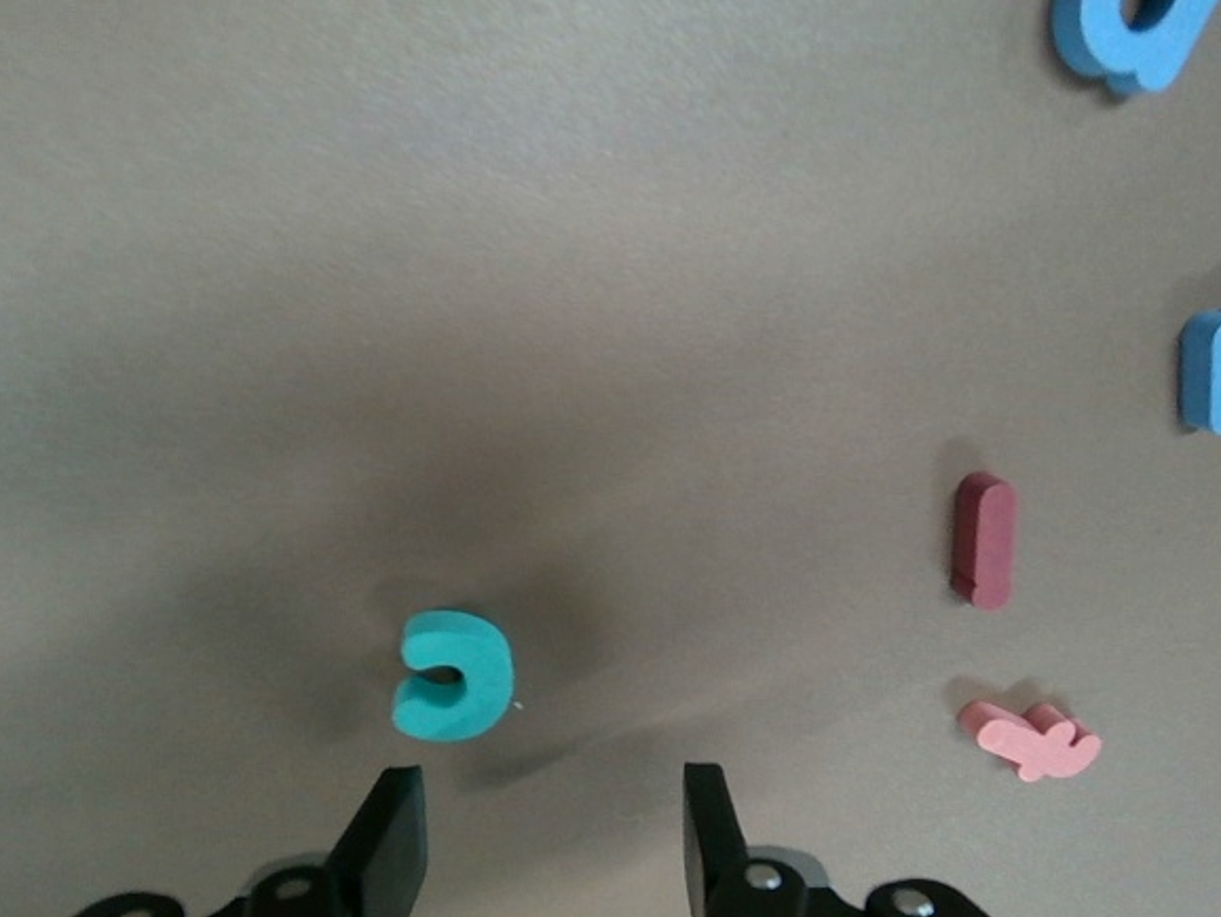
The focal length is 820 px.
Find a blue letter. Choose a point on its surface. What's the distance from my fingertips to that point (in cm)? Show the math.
Where the fingertips would meet: pixel (555, 809), depth ≈ 16.4 cm
Blue letter: pixel (1137, 55), depth ≈ 13.4 cm
Forward = object depth - fingertip depth = 13.4 - 16.4 = -3.0 cm
Right of the fingertips ≈ 9.8 cm
Down from the fingertips ≈ -13.5 cm
Straight-line distance = √(forward² + right² + down²) = √((-3.0)² + 9.8² + (-13.5)²) = 16.9 cm
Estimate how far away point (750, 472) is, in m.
0.156
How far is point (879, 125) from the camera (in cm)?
13.8
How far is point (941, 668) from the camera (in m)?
0.181
